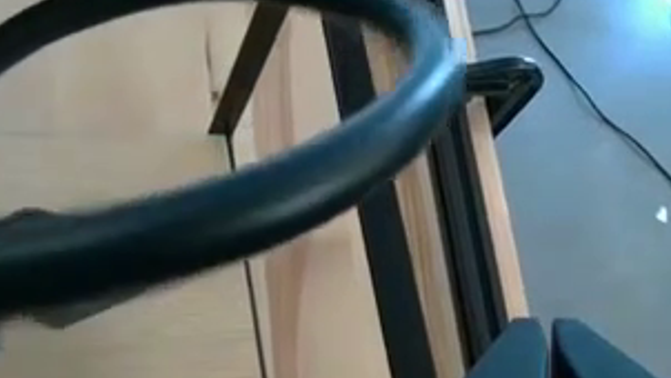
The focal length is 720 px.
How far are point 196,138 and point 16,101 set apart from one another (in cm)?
8.9

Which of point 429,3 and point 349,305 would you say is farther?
point 429,3

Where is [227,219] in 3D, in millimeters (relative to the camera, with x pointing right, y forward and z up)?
(-7, 54, -2)

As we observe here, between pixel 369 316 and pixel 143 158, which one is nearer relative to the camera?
pixel 143 158

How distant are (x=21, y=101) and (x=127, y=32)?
62mm

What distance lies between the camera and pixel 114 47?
38.3 centimetres

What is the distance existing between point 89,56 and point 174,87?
3.9 cm

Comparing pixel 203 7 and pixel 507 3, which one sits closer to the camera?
pixel 203 7

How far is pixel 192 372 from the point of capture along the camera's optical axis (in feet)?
0.925

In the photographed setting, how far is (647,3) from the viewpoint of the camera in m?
1.976

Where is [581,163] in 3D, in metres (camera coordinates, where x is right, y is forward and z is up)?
(0.573, 1.627, 0.061)

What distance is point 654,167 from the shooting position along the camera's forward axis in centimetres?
169.3

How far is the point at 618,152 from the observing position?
5.505ft

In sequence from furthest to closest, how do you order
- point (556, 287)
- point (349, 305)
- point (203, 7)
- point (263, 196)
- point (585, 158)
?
point (585, 158) → point (556, 287) → point (203, 7) → point (349, 305) → point (263, 196)

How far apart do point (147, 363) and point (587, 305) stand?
1329 millimetres

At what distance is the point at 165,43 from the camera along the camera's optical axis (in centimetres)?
39.2

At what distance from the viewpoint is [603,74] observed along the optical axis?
1783mm

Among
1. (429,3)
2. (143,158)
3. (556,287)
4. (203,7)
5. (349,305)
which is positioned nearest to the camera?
(143,158)

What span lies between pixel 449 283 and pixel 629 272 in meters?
1.297

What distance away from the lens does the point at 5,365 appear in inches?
10.49

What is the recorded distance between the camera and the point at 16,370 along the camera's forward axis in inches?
10.49

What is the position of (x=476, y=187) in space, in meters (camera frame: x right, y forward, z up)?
(0.078, 0.394, 0.001)
